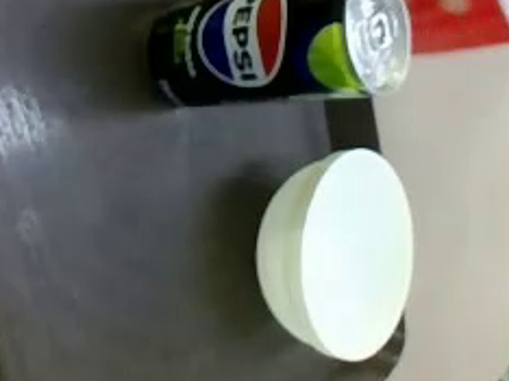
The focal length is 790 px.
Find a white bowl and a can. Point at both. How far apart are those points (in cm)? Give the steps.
White bowl: at (336, 247), depth ≈ 39.8 cm
Can: at (316, 40), depth ≈ 30.1 cm
Difference in the image plane ≈ 9.6 cm
Depth difference = 39.8 − 30.1 = 9.7 cm
Distance = √(difference in the image plane² + depth difference²) = √(9.6² + 9.7²) = 13.6 cm
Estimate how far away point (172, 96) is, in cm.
36.7
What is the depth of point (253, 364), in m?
0.420
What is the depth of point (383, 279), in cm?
43.3
